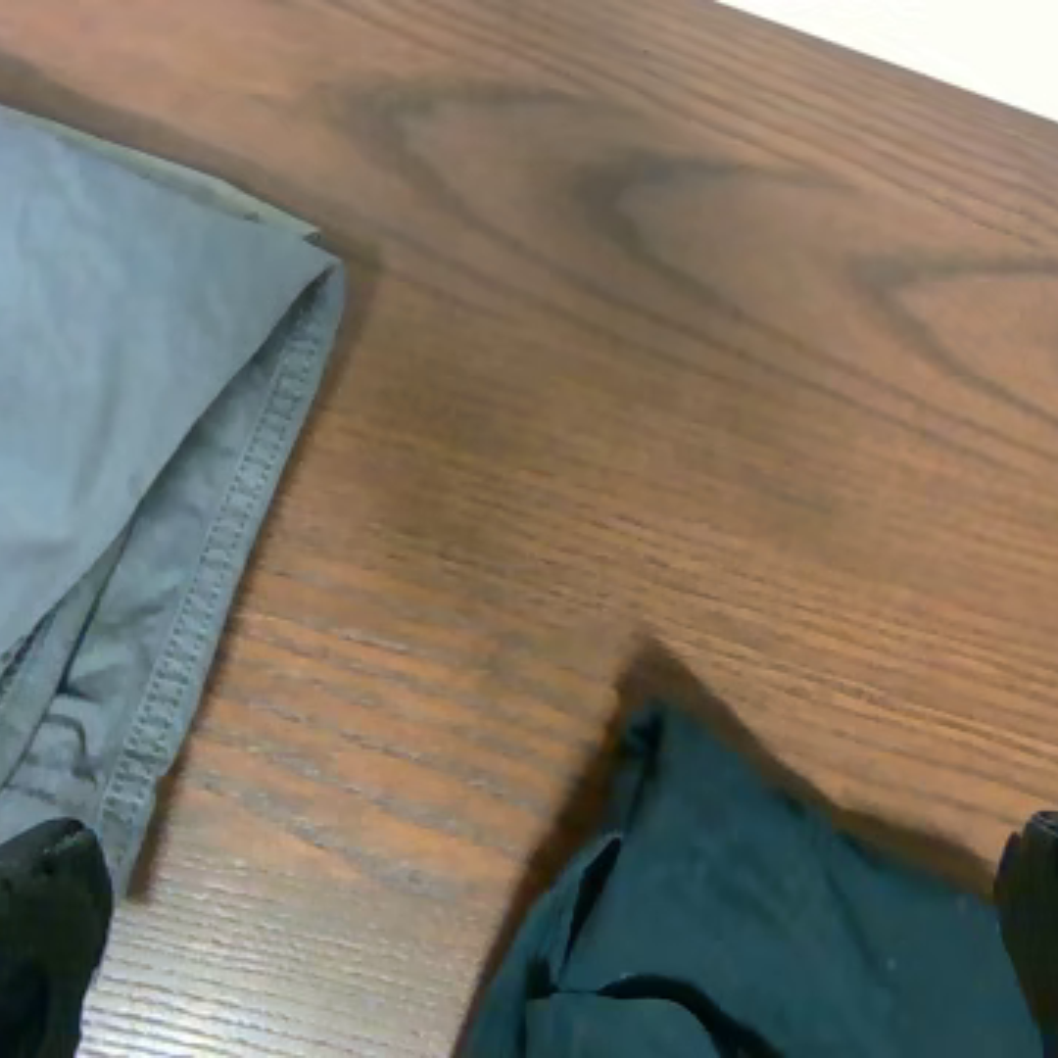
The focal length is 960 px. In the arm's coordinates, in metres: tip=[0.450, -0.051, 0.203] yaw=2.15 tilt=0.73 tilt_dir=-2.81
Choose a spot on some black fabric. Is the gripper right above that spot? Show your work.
Black fabric: at (730, 936)
Going straight down, the gripper lands at: (408, 799)
Error right in the picture ≈ 0.102 m
Error up in the picture ≈ -0.041 m
Picture right, in the arm's axes = (cos(yaw), sin(yaw)) = (cos(2.15), sin(2.15)) = (-0.547, 0.837)
Picture up, in the arm's axes = (-sin(yaw), cos(yaw)) = (-0.837, -0.547)
Move = error right * picture right + error up * picture up = 0.102 * (-0.547, 0.837) + (-0.041) * (-0.837, -0.547) = (-0.021, 0.108) m
Target = tip + move = (0.450, -0.051) + (-0.021, 0.108) = (0.429, 0.057) m
Distance to move = sqrt((-0.021)^2 + 0.108^2) = 0.110 m
Lined up (within 0.02 m)? 0.110 >= 0.02, so no
